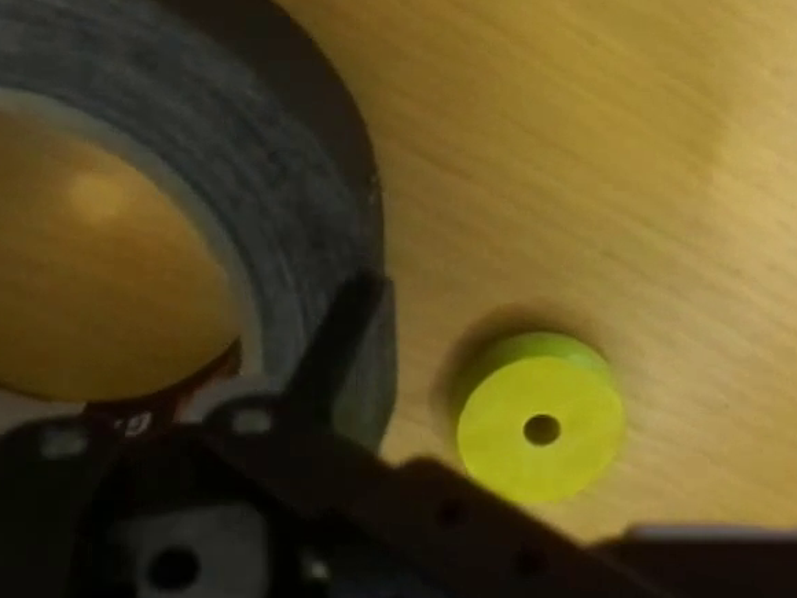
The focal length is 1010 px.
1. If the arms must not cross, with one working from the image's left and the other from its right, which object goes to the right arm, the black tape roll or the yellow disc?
the yellow disc
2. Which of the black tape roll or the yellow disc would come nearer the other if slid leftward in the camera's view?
the yellow disc
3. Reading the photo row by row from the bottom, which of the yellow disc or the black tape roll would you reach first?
the yellow disc
